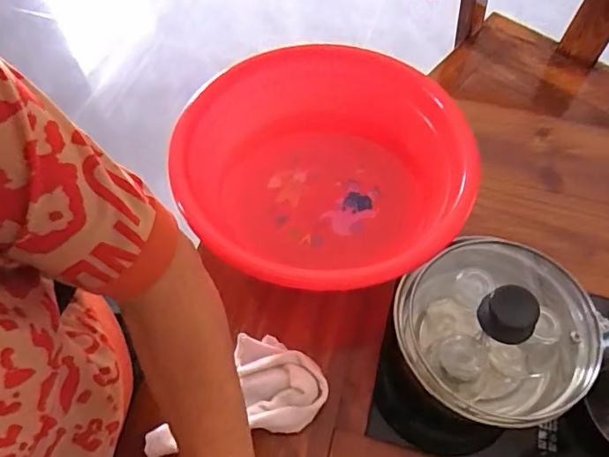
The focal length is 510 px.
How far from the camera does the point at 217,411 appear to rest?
0.316m

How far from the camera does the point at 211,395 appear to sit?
31.3 cm

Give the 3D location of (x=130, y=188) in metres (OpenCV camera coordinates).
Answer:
(-0.096, -0.022, 0.278)

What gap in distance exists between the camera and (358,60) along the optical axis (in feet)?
1.939

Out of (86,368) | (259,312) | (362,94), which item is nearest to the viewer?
(86,368)

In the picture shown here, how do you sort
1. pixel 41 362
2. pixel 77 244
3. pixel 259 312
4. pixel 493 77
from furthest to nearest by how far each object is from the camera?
pixel 493 77, pixel 259 312, pixel 41 362, pixel 77 244

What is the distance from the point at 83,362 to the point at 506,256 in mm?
366

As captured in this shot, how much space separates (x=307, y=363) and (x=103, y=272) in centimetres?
24.8

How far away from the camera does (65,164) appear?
0.792 feet

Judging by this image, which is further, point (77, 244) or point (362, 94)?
point (362, 94)

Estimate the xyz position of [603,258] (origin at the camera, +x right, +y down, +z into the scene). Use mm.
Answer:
(331, 33, 562)

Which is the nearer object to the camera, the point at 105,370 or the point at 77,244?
the point at 77,244

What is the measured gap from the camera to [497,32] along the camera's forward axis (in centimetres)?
129.9

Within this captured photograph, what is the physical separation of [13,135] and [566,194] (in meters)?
0.592

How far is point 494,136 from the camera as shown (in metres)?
0.655

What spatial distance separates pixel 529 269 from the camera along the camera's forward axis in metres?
0.453

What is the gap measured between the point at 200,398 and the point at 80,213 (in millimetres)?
136

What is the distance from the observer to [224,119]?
0.643 m

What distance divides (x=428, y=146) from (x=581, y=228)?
0.657 ft

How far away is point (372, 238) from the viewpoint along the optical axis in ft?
1.803

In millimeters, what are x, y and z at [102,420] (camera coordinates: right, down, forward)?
(-153, 146, 385)

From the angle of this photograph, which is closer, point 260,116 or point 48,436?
point 48,436

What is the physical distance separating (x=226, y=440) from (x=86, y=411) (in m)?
0.126
